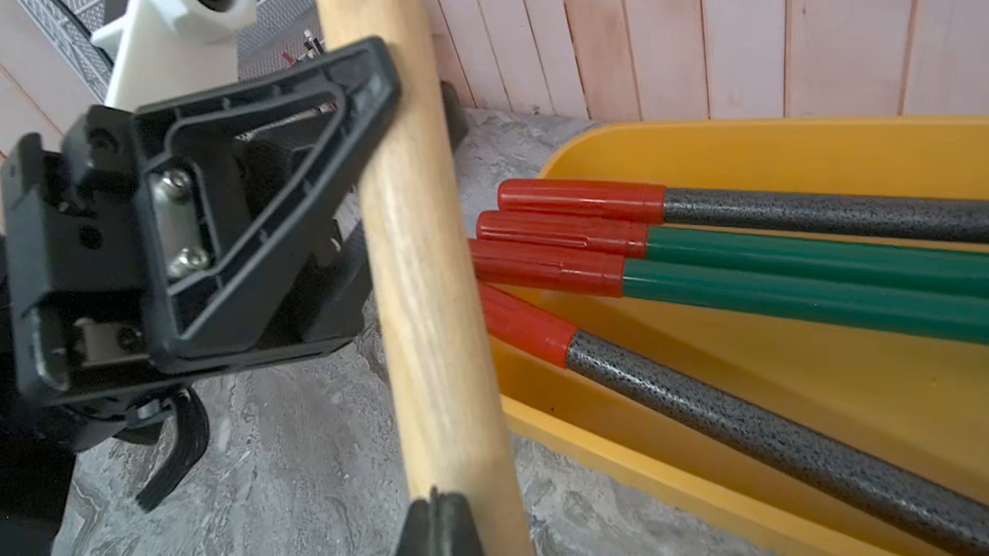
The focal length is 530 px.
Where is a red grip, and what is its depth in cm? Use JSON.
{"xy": [596, 199], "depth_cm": 35.8}
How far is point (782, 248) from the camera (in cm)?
30.5
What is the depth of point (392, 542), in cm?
34.2
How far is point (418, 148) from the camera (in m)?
0.108
